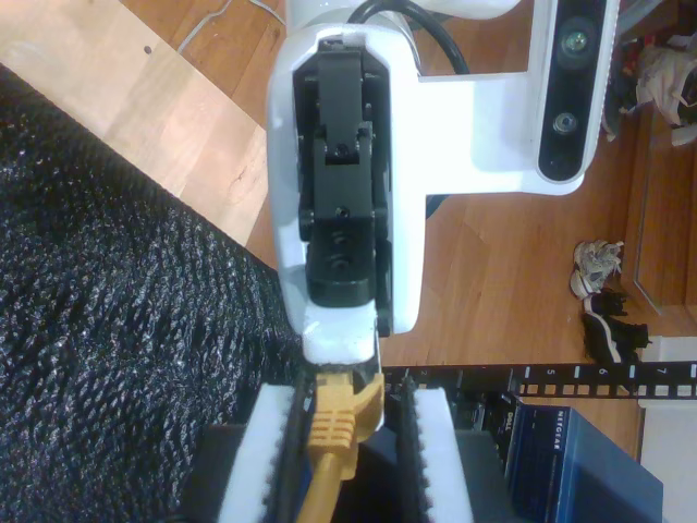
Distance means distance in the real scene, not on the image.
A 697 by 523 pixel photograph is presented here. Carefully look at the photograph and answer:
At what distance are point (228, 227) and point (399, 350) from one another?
1.117m

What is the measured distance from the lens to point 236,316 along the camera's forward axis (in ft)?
1.819

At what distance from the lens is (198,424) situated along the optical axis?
0.525 meters

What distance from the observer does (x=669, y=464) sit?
100.53 inches

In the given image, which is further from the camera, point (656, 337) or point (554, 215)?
point (656, 337)

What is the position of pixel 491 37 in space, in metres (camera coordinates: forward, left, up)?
(2.103, -0.426, 0.698)

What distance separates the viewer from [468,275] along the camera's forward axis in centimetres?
198.4

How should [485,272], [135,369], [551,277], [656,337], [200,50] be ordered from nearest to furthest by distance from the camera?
[135,369], [200,50], [485,272], [551,277], [656,337]

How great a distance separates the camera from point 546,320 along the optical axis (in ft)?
7.460

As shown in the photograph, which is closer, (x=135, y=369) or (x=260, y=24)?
(x=135, y=369)

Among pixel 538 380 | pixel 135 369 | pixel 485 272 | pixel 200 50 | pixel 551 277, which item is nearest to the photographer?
pixel 135 369

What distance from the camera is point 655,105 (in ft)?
9.295

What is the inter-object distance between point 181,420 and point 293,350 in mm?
120

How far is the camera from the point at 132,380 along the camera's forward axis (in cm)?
48.9

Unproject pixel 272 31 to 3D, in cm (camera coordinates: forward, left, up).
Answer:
(154.1, 19.3, 52.7)

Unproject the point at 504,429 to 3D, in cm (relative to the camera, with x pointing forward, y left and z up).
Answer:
(53.5, -11.9, -13.7)

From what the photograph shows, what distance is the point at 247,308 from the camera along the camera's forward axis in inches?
22.14

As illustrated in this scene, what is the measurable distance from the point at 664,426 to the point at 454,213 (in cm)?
139.0

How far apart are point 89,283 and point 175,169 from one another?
0.184m

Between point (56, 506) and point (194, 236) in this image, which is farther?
point (194, 236)

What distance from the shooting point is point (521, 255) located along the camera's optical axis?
2204 millimetres

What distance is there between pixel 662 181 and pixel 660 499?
7.716 ft

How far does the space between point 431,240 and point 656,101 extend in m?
1.452
